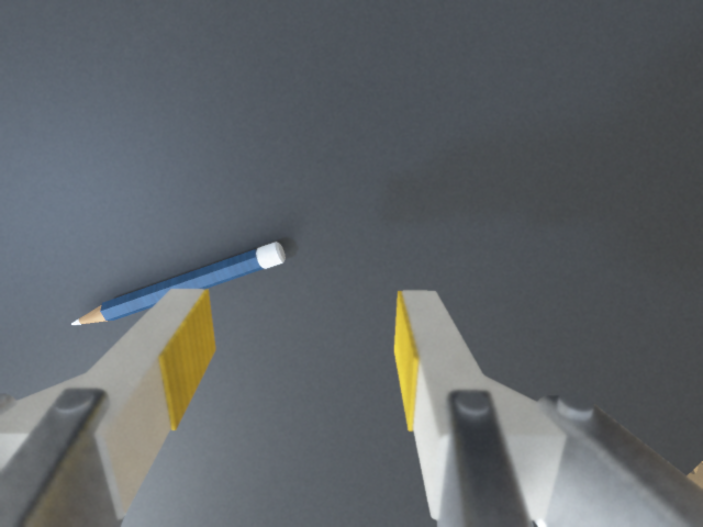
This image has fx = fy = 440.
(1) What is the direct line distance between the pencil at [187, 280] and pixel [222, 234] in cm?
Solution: ~2.3 cm
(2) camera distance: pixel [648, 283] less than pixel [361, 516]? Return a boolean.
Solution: true
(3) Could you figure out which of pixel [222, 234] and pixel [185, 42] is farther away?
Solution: pixel [222, 234]
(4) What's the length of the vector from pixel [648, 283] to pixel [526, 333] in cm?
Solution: ~5.4 cm
